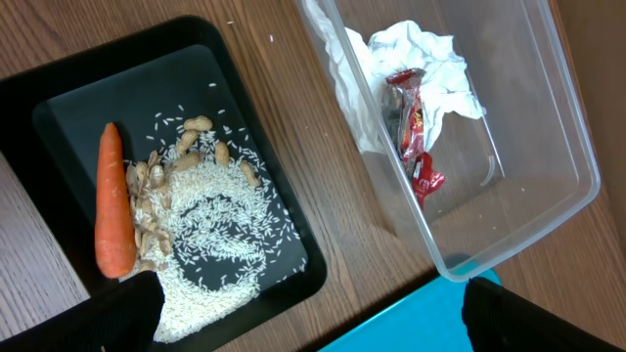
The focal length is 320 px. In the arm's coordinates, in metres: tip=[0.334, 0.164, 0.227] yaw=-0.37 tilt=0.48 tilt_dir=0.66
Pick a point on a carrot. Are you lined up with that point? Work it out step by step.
Carrot: pixel (115, 249)
Going straight down, the gripper lands at: (254, 200)
Offset right in the picture ≈ -0.119 m
Offset up in the picture ≈ -0.036 m
Picture right, in the arm's axes = (cos(yaw), sin(yaw)) = (cos(-0.37), sin(-0.37)) = (0.932, -0.362)
Picture up, in the arm's axes = (-sin(yaw), cos(yaw)) = (0.362, 0.932)
Move = offset right × picture right + offset up × picture up = -0.119 × (0.932, -0.362) + (-0.036) × (0.362, 0.932) = (-0.124, 0.010) m
Target = tip + move = (0.334, 0.164) + (-0.124, 0.010) = (0.210, 0.174) m
Distance to move = √((-0.124)² + 0.010²) = 0.124 m
Lined up (within 0.02 m)? 0.124 ≥ 0.02, so no
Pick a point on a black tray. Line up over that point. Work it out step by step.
Black tray: pixel (51, 157)
Going straight down, the gripper lands at: (254, 200)
Offset right in the picture ≈ -0.175 m
Offset up in the picture ≈ 0.042 m
Picture right, in the arm's axes = (cos(yaw), sin(yaw)) = (cos(-0.37), sin(-0.37)) = (0.932, -0.362)
Picture up, in the arm's axes = (-sin(yaw), cos(yaw)) = (0.362, 0.932)
Move = offset right × picture right + offset up × picture up = -0.175 × (0.932, -0.362) + 0.042 × (0.362, 0.932) = (-0.148, 0.102) m
Target = tip + move = (0.334, 0.164) + (-0.148, 0.102) = (0.186, 0.266) m
Distance to move = √((-0.148)² + 0.102²) = 0.180 m
Already lined up (within 0.02 m)? 0.180 ≥ 0.02, so no
